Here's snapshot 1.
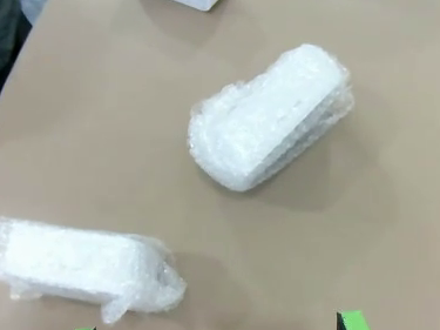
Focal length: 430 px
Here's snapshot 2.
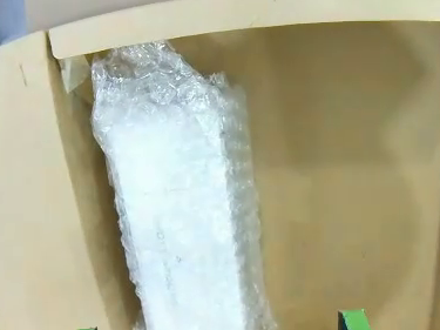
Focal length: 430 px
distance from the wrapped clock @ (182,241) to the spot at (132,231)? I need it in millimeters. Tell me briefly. Just about 23 millimeters.
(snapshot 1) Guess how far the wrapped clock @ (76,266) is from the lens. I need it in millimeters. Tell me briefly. 333 millimeters from the camera.
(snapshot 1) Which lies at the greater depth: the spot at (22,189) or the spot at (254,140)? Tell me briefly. The spot at (22,189) is further.
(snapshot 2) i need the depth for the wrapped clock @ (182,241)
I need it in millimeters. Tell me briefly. Around 184 millimeters.
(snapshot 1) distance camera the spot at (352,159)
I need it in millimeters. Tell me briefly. About 416 millimeters.
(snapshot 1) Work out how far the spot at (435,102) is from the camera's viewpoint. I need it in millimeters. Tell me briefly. 427 millimeters or so.
